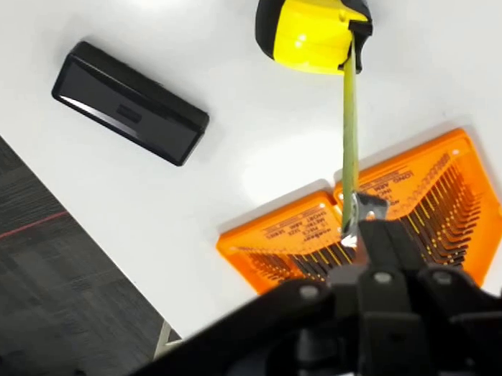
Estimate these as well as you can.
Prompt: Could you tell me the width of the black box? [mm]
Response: 53 mm

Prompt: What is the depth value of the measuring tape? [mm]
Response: 333 mm

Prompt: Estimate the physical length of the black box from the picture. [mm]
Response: 120 mm

